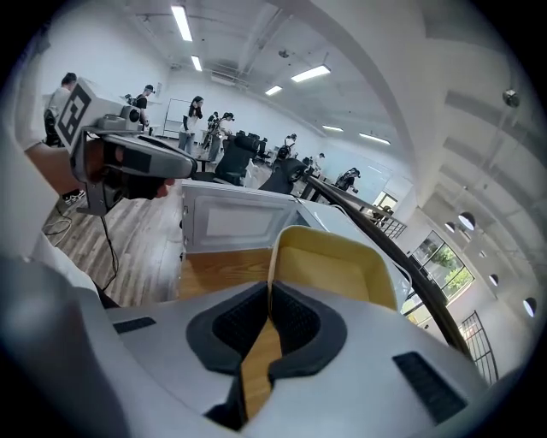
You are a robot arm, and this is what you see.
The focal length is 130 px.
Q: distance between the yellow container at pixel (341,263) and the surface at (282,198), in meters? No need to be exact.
0.29
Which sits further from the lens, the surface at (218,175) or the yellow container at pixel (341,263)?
surface at (218,175)
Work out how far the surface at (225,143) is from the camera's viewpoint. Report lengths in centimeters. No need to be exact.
227
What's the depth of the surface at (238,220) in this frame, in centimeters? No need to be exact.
40
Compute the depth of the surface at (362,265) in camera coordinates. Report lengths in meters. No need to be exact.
0.16
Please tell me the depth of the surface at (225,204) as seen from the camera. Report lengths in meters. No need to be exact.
0.34
